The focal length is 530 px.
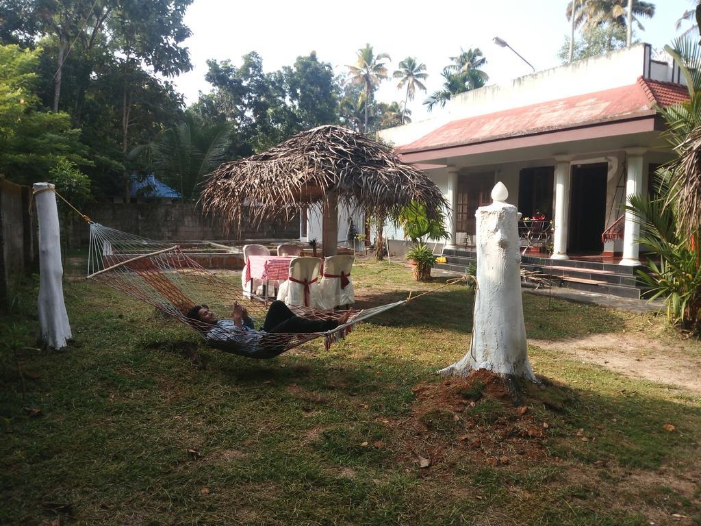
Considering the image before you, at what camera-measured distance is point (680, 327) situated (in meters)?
5.54

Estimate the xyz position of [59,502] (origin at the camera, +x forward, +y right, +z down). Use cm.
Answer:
(211, -116, 95)

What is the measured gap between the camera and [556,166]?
9.37 m

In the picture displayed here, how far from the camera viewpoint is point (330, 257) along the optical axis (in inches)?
245

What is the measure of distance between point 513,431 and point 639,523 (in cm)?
77

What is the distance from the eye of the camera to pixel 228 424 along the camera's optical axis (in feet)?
9.56

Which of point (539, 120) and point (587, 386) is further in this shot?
point (539, 120)

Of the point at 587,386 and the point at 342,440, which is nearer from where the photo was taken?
the point at 342,440

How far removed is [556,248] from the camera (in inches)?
360

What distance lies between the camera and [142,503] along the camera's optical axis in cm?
214

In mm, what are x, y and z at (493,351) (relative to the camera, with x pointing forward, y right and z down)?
(3242, 878, 539)

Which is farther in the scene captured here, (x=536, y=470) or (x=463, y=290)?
(x=463, y=290)

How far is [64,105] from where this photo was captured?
49.2 feet

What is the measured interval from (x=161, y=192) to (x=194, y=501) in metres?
18.2

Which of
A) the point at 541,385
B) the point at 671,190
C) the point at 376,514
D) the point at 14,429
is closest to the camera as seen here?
the point at 376,514

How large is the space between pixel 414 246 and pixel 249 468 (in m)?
10.8

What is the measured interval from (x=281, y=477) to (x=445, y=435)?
0.93 metres

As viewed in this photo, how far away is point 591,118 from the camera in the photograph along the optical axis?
777 centimetres

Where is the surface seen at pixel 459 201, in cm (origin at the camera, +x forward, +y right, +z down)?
(1273, 261, -147)

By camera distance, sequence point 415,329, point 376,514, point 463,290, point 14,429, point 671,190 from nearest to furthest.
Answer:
point 376,514 → point 14,429 → point 671,190 → point 415,329 → point 463,290

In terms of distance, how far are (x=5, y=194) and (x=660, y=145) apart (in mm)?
9205

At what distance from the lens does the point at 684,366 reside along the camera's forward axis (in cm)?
451

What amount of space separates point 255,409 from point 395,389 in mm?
945
